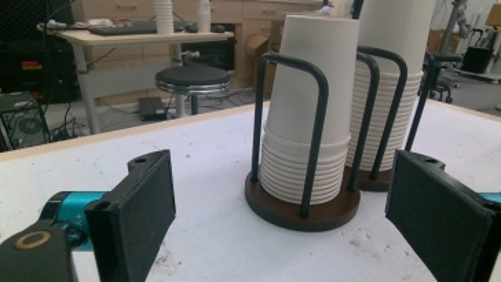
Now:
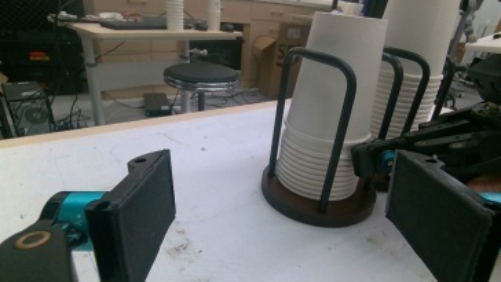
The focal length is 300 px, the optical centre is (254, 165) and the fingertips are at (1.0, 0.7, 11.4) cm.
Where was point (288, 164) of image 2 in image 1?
[269, 169]
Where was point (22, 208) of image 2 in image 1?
[1, 227]
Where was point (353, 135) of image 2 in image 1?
[332, 137]
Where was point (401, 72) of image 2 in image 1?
[377, 72]
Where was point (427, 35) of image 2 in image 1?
[403, 33]
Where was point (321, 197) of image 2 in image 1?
[302, 201]
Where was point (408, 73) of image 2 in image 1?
[386, 72]
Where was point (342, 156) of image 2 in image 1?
[319, 159]
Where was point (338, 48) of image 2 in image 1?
[310, 51]
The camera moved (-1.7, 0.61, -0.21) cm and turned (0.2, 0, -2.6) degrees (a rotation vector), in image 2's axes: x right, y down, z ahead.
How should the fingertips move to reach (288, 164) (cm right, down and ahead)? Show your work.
In image 1: (269, 169)
Lens distortion: small
Corrected for the turn = (269, 169) rotated by (-0.2, 0, 2.6) degrees = (269, 171)
Disparity in x = 269 - 288 = -19 px
Pixels from centre = 269 - 254 = 15 px
Depth = (focal length × move right - pixels from centre × move ahead) / disparity = (300 × (-1.7) - 15 × (-0.21)) / (-19) = (-510 - (-3.15)) / (-19) = -506.85 / (-19) = 26.7 cm
Right of the camera = (x - centre x) × depth / focal length = (288 - 254) × 26.7 / 300 = 3.0 cm
Down from the camera = (y - centre y) × depth / focal length = (164 - 165) × 26.7 / 300 = -0.1 cm
From the fingertips = (right, down, depth) - fingertips = (3.0, -0.1, 26.7) - (1.0, 0.7, 11.4) = (2.0, -0.8, 15.3) cm
If I closed now, would that point be between the fingertips? no
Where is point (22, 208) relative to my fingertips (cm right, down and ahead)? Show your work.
In image 1: (1, 227)
Lens distortion: small
Corrected for the turn = (1, 227) rotated by (-0.2, 0, 2.6) degrees = (-2, 217)
Disparity in x = -2 - 22 = -24 px
Pixels from centre = -2 - 254 = -256 px
Depth = (focal length × move right - pixels from centre × move ahead) / disparity = (300 × (-1.7) - (-256) × (-0.21)) / (-24) = (-510 - 53.76) / (-24) = -563.76 / (-24) = 23.5 cm
Right of the camera ≈ -18.4 cm
Down from the camera ≈ 3.4 cm
From the fingertips = (right, down, depth) - fingertips = (-18.4, 3.4, 23.5) - (1.0, 0.7, 11.4) = (-19.4, 2.7, 12.1) cm
If I closed now, would that point be between the fingertips? no
